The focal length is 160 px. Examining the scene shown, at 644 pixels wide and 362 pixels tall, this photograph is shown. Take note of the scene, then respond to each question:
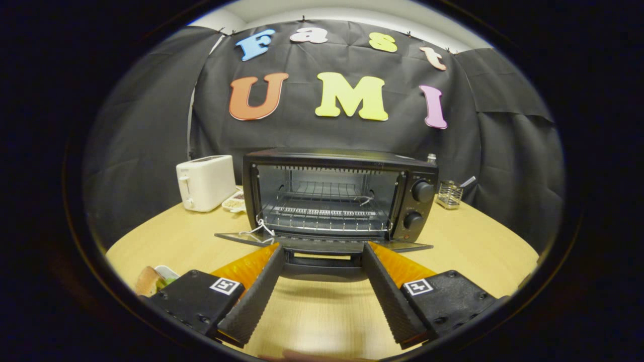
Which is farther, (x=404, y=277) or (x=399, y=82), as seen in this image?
(x=399, y=82)

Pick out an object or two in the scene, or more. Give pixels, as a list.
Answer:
- food (151,281)
- handle (322,264)
- toaster oven (339,198)
- wire rack (324,213)
- table (468,241)

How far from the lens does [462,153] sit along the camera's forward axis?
711 mm

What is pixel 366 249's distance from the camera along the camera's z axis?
134mm

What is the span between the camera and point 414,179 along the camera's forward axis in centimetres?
22.6

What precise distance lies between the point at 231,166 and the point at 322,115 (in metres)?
0.465

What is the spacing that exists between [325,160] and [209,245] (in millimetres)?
307

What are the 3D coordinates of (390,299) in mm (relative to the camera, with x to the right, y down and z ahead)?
(37, 74, 68)

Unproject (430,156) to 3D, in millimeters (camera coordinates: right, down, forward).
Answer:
(342, -116, 458)

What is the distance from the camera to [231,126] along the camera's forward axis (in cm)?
67.1

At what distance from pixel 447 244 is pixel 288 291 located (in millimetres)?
337

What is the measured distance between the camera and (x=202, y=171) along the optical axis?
0.361 m

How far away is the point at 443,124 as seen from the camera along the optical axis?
66.8cm

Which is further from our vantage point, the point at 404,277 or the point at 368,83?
the point at 368,83

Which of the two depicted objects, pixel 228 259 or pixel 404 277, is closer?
pixel 404 277

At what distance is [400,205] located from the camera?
9.56 inches

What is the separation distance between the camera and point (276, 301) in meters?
0.166

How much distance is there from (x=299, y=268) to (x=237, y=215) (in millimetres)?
334
